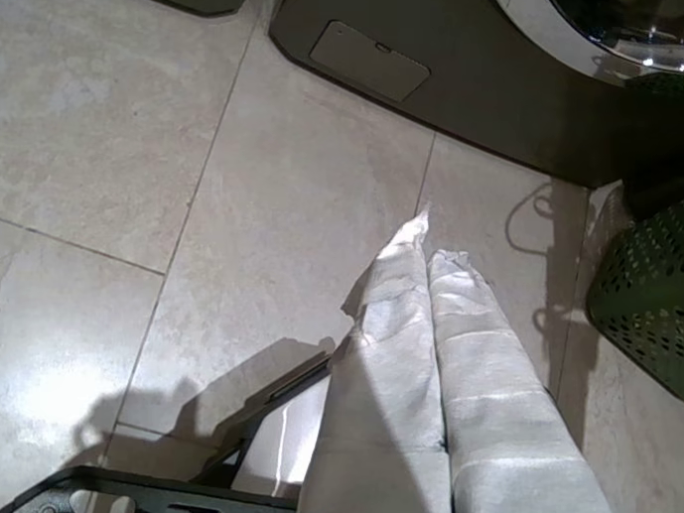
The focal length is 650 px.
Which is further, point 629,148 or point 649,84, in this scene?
point 629,148

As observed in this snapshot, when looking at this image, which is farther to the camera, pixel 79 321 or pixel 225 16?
pixel 225 16

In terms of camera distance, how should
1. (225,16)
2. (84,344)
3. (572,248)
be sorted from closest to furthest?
(84,344) → (225,16) → (572,248)

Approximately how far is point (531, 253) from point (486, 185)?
0.147m

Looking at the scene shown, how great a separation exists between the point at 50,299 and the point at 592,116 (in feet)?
2.716

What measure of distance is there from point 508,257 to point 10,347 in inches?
30.92

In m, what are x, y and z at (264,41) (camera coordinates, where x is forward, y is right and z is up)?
(1.052, -0.123, 0.340)

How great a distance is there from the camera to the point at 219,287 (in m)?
0.941

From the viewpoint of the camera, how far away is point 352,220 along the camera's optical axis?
1.040 metres

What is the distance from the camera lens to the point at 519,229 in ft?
3.793

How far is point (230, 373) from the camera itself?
0.919 m

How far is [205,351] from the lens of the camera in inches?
35.97

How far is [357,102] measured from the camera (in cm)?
108.9

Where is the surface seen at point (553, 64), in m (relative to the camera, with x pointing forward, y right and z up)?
(0.906, 0.293, 0.266)

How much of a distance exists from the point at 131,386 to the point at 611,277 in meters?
0.809

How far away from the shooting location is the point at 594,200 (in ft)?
4.040

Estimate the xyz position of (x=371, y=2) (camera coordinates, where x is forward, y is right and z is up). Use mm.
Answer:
(880, 39, 337)

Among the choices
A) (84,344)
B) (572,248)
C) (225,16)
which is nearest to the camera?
(84,344)

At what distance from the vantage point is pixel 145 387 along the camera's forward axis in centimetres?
87.6

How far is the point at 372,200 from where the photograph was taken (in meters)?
1.061

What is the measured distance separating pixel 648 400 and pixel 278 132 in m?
0.834

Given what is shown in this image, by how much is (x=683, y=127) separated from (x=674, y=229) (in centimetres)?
16.0

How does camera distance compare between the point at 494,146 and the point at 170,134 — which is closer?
the point at 170,134
